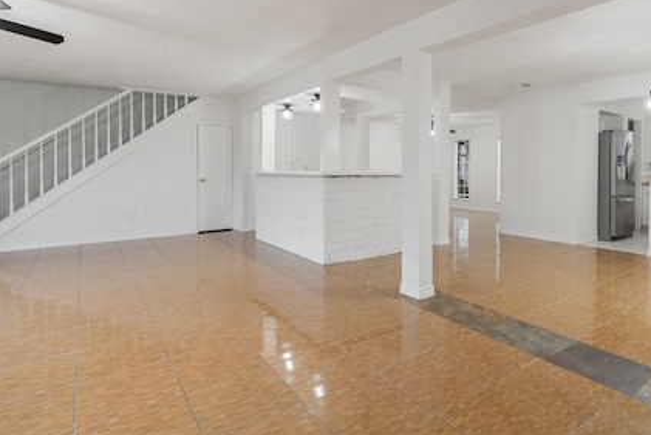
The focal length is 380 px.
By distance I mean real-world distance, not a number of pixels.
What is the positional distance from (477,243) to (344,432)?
5.01 m

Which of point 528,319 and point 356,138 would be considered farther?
point 356,138

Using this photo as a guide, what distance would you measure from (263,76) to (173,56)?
55.9 inches

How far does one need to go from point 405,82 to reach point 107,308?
3.48 metres

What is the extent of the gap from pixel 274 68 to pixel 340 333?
13.3 feet

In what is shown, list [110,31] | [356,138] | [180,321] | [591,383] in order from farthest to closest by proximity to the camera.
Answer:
[356,138] > [110,31] > [180,321] > [591,383]

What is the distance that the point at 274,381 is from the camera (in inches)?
97.5

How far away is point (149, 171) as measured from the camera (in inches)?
294

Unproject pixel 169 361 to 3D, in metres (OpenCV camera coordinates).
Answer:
(-1.00, 0.93, 2.82)

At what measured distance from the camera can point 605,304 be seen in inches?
134

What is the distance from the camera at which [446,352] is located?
270cm

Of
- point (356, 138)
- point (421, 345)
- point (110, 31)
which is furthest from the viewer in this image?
point (356, 138)

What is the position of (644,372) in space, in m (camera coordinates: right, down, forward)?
(2.00, 0.96, 2.29)

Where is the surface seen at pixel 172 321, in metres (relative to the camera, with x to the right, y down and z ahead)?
(-1.24, 0.84, 3.51)

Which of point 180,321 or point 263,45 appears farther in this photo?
point 263,45

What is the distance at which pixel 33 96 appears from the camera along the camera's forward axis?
23.8 feet

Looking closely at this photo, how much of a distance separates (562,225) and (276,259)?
16.2 feet

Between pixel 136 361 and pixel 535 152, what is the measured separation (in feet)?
22.3

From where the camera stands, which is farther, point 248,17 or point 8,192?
point 8,192

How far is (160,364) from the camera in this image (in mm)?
2783

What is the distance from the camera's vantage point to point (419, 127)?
359 centimetres

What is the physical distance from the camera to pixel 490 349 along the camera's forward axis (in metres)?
2.71

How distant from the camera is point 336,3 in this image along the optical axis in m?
3.18
